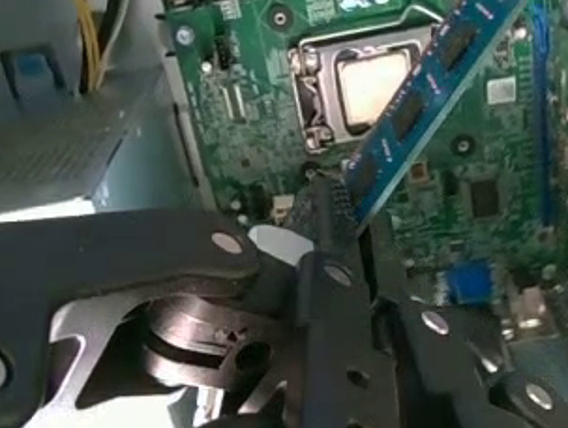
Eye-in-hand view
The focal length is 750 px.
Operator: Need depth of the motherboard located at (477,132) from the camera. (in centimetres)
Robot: About 35.9 cm.
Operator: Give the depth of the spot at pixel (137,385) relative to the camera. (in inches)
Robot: Somewhere near 4.3 in.
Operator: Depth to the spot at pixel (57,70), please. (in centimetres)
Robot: The spot at pixel (57,70) sits about 35.7 cm away.
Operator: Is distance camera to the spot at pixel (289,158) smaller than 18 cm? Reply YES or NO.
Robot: NO
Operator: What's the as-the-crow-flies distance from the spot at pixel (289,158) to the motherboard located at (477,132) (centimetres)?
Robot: Around 9.0 cm.
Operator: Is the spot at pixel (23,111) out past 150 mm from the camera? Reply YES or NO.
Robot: YES
